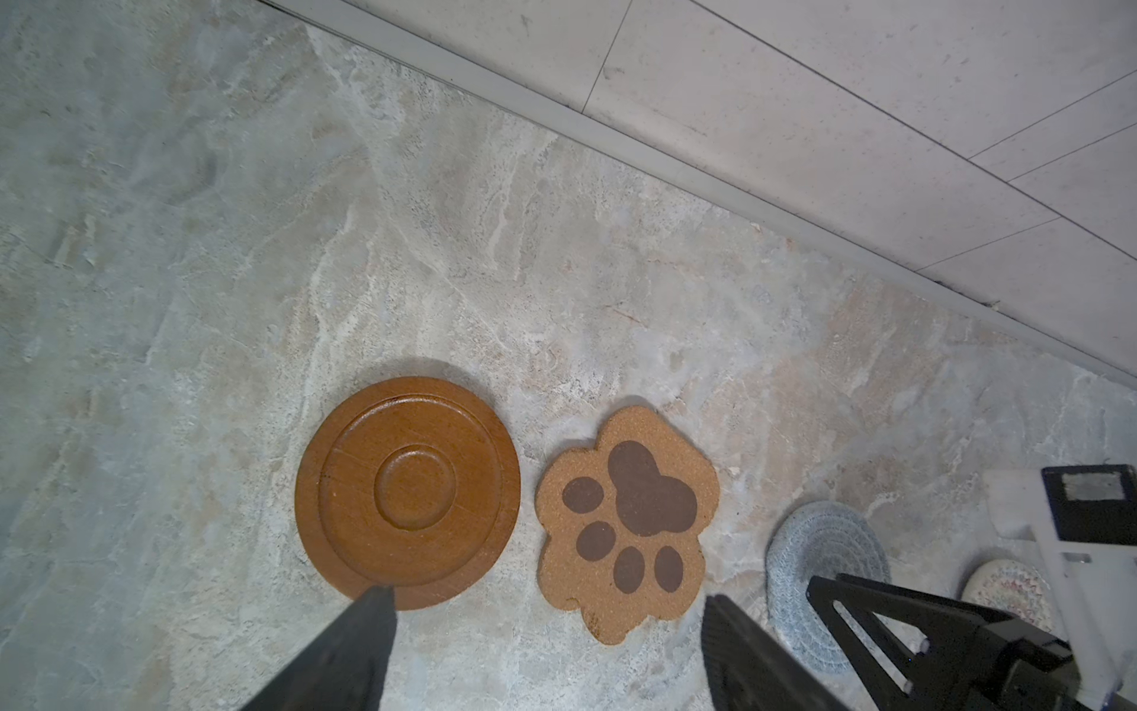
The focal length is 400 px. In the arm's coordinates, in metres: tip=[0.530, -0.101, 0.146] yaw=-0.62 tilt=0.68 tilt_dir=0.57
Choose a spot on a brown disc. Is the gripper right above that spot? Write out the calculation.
Brown disc: pixel (407, 492)
Where the gripper would land: (486, 509)
Gap right in the image ≈ -0.041 m
Gap up in the image ≈ 0.010 m
Image right, in the arm's axes = (cos(yaw), sin(yaw)) = (cos(-0.62), sin(-0.62)) = (0.814, -0.581)
Image up, in the arm's axes = (-sin(yaw), cos(yaw)) = (0.581, 0.814)
Move = gap right × image right + gap up × image up = -0.041 × (0.814, -0.581) + 0.010 × (0.581, 0.814) = (-0.028, 0.032) m
Goal = tip + move = (0.530, -0.101) + (-0.028, 0.032) = (0.502, -0.069) m
Length of the move = √((-0.028)² + 0.032²) = 0.043 m
Lined up (within 0.02 m)? 0.043 ≥ 0.02, so no
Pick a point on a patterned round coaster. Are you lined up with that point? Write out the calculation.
Patterned round coaster: pixel (1002, 591)
Where the gripper would land: (486, 509)
Gap right in the image ≈ 0.412 m
Gap up in the image ≈ -0.079 m
Image right, in the arm's axes = (cos(yaw), sin(yaw)) = (cos(-0.62), sin(-0.62)) = (0.814, -0.581)
Image up, in the arm's axes = (-sin(yaw), cos(yaw)) = (0.581, 0.814)
Move = gap right × image right + gap up × image up = 0.412 × (0.814, -0.581) + (-0.079) × (0.581, 0.814) = (0.289, -0.304) m
Goal = tip + move = (0.530, -0.101) + (0.289, -0.304) = (0.819, -0.405) m
Length of the move = √(0.289² + (-0.304)²) = 0.419 m
Lined up (within 0.02 m)? 0.419 ≥ 0.02, so no
